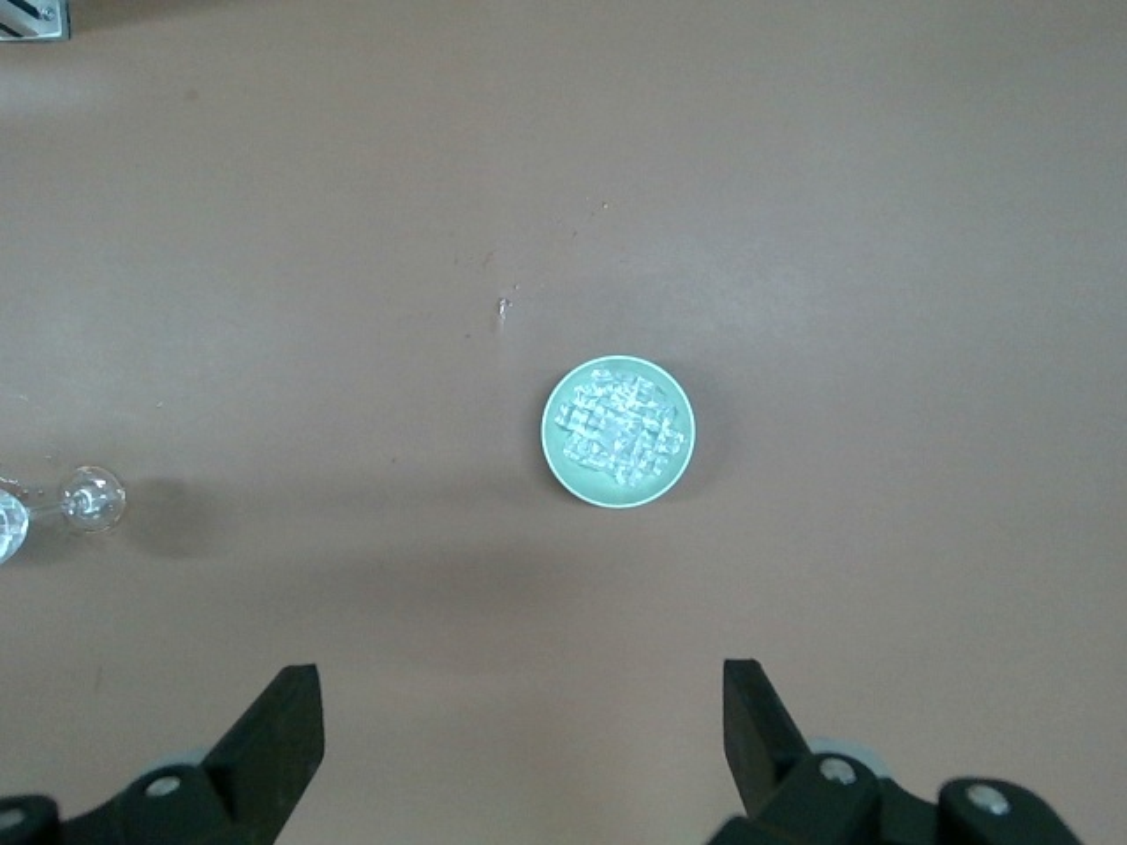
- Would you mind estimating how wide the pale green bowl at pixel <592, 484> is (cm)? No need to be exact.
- Best guess: 14 cm.
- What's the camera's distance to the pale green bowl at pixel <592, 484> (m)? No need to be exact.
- 0.63 m or so.
